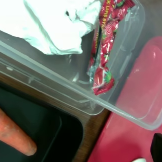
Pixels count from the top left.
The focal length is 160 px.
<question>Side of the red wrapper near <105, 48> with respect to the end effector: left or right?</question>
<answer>right</answer>
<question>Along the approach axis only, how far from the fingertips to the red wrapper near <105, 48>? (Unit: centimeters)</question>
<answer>approximately 14.0 cm</answer>
